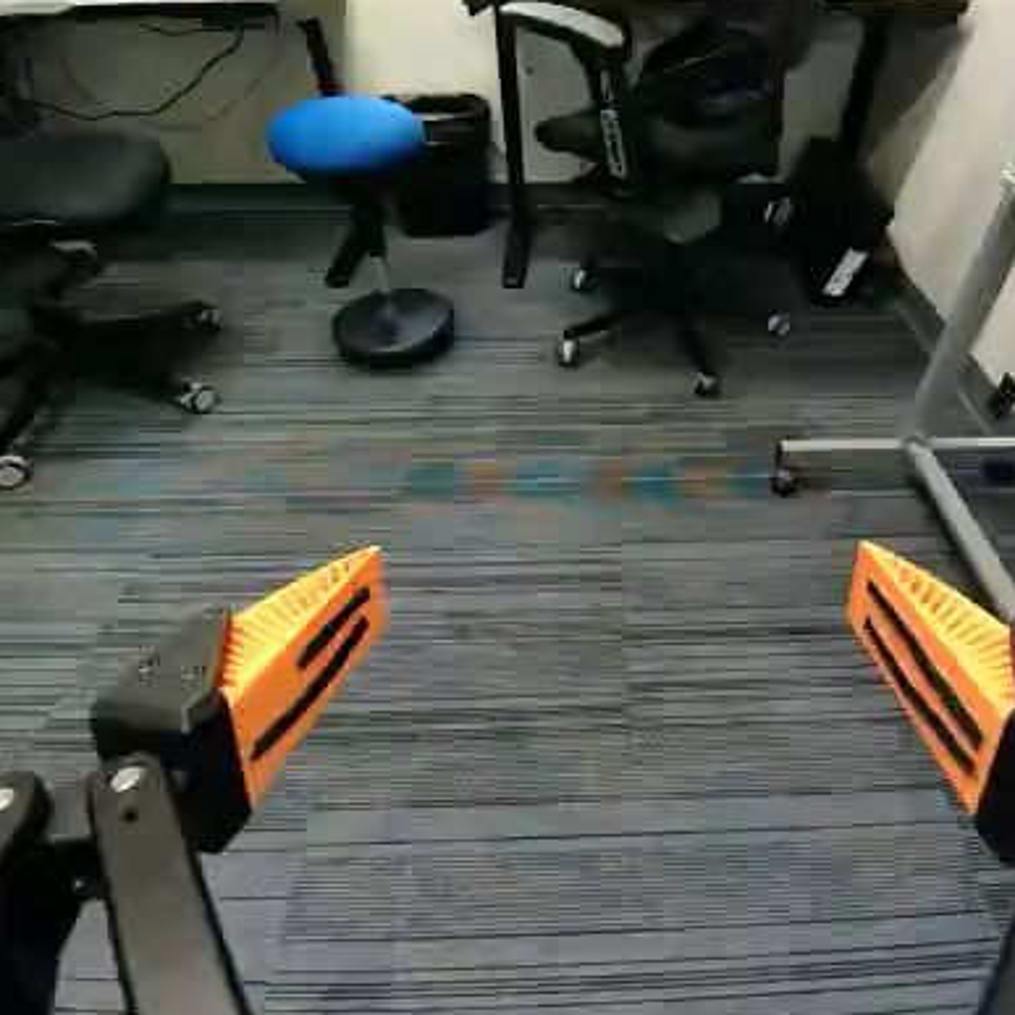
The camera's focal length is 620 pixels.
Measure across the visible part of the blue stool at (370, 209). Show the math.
Physical size ≈ 62.2 cm
Endpoints: (332, 98), (423, 361)
Apparent size = √((423 − 332)² + (361 − 98)²) = 278 px
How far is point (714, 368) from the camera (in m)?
1.547
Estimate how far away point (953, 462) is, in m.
1.363
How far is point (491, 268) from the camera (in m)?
2.057
